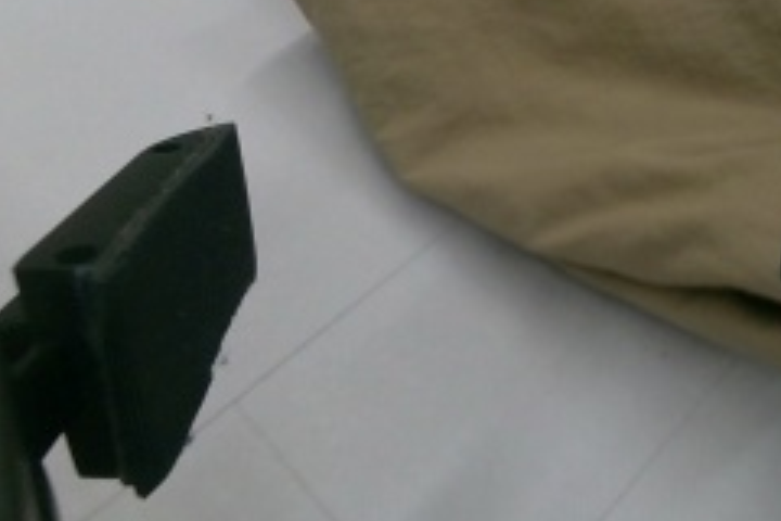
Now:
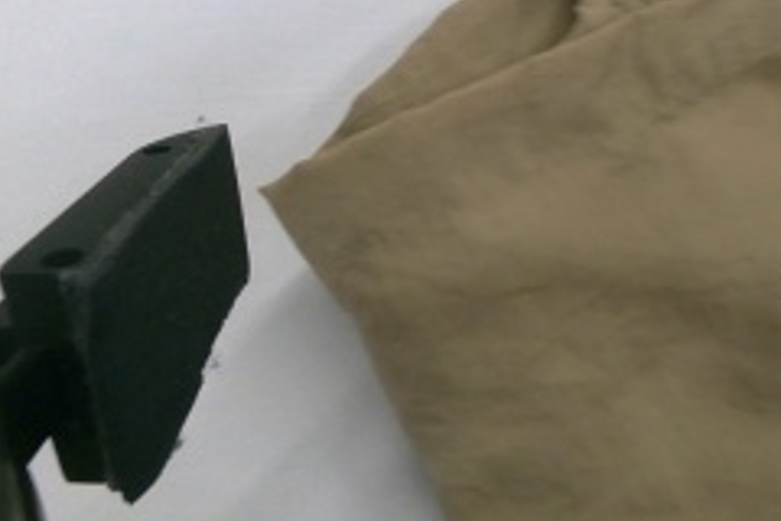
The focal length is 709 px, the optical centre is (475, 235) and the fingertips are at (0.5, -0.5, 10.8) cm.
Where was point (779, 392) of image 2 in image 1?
[572, 48]
